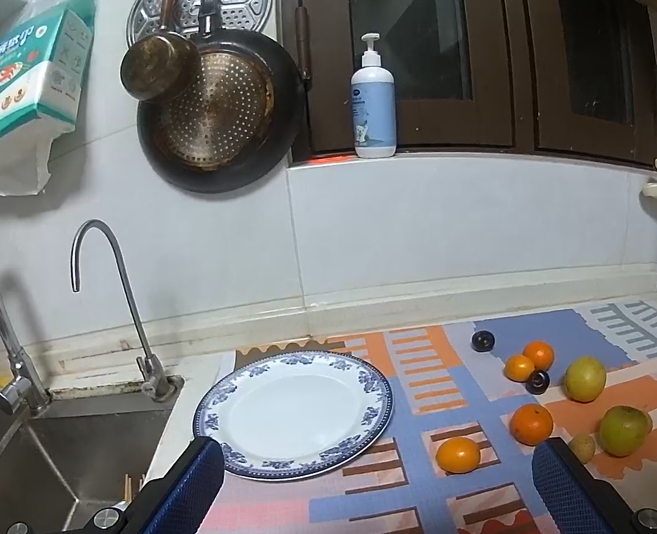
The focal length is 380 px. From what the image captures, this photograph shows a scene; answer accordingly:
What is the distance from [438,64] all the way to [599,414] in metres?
0.549

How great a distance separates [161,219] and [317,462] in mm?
393

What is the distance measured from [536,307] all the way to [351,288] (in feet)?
1.020

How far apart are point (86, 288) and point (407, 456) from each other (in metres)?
0.539

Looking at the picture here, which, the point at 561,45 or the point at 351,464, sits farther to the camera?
the point at 561,45

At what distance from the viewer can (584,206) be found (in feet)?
1.710

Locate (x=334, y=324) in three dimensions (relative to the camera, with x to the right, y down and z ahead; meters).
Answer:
(0.009, 0.084, 0.545)

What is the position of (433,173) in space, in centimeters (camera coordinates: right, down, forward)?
(14.3, -13.5, 50.4)

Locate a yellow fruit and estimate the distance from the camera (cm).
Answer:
[584,379], 30.9 cm

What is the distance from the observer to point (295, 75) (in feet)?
1.433

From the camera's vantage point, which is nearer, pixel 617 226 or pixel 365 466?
pixel 365 466

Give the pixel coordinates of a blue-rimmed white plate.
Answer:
(293, 412)

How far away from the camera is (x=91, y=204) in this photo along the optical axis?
0.485 metres

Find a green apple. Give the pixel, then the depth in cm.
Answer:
(625, 430), 22.5 cm

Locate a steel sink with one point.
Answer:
[17,468]

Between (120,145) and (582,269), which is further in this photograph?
(582,269)

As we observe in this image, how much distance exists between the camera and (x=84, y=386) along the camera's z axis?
499mm

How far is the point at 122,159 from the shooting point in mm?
471

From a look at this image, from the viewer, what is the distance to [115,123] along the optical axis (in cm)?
45.4

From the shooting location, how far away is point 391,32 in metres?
0.514

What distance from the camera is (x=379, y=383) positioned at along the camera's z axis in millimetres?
396
